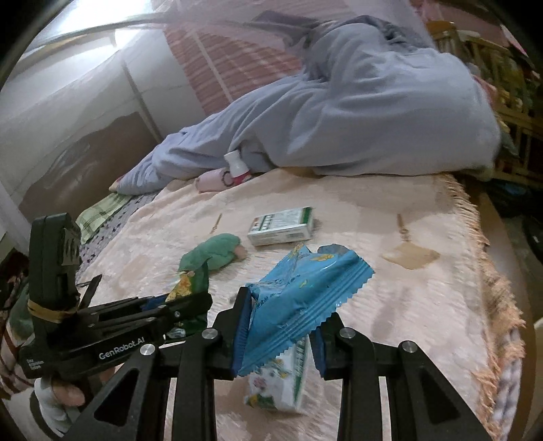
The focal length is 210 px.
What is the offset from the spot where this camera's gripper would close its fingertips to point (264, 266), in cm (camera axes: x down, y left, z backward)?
(0.3, 1.4, -18.8)

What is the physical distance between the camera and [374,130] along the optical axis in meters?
0.227

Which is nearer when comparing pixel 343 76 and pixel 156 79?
pixel 343 76

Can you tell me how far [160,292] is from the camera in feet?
1.178

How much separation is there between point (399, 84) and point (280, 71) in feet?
4.174

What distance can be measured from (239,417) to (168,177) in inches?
34.86

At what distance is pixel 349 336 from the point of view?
0.073 metres

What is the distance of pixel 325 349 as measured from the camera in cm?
7.1

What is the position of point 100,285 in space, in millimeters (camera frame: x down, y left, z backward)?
(142, 539, -478)

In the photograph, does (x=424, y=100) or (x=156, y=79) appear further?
(x=156, y=79)

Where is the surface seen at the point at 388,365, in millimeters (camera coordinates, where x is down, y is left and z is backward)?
(48, -44, -60)

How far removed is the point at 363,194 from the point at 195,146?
542mm

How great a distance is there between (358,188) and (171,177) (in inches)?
29.61

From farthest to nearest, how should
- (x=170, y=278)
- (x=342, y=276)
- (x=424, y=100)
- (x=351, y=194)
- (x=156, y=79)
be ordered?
(x=156, y=79), (x=170, y=278), (x=351, y=194), (x=424, y=100), (x=342, y=276)

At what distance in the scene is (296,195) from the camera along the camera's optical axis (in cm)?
40.2

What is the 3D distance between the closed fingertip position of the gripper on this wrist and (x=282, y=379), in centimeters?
7.4

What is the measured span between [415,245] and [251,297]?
21.2 cm

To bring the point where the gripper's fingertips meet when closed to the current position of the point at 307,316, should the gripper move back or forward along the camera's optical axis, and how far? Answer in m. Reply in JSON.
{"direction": "back", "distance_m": 0.048}

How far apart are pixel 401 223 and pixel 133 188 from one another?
1.287 m

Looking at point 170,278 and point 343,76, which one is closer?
point 343,76

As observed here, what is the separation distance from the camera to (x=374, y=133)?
23.0cm

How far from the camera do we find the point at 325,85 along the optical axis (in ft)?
1.025

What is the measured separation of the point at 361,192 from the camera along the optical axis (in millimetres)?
312

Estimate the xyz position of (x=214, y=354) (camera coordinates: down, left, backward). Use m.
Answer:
(0.043, 0.022, -0.069)

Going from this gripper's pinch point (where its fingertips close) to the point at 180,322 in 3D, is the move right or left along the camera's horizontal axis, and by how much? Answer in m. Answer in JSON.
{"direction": "left", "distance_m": 0.072}

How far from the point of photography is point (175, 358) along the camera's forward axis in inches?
2.59

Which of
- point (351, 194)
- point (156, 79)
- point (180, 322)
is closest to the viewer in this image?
point (180, 322)
